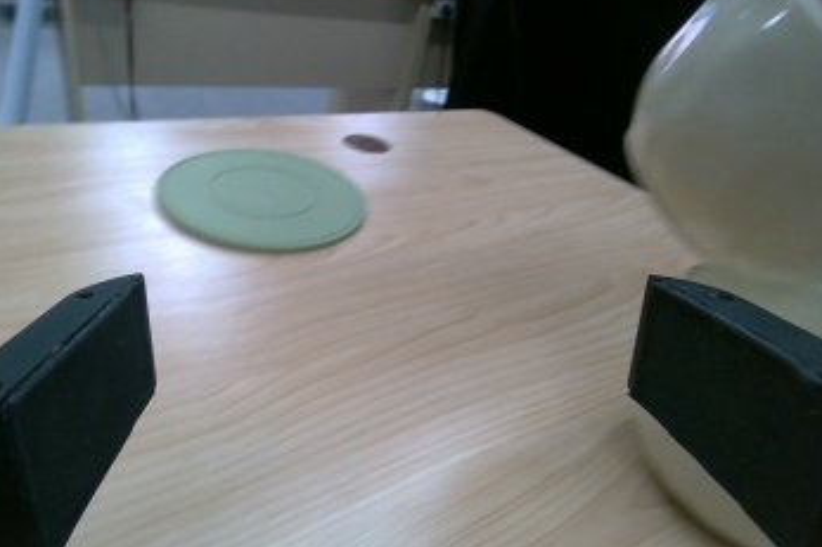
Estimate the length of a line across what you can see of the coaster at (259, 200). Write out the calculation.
Physical size ≈ 15.4 cm
Edge pixels: (159, 200), (363, 200)
Apparent size = 363 − 159 = 204 px
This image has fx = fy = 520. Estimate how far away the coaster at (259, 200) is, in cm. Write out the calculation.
Depth = focal length × physical size / apparent size = 520 × 15.4 / 204 = 39.3 cm
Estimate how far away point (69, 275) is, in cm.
28.9
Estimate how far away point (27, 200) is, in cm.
34.4
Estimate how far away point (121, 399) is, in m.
0.08
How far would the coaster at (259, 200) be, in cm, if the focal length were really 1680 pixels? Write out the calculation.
Depth = focal length × physical size / apparent size = 1680 × 15.4 / 204 = 126.8 cm
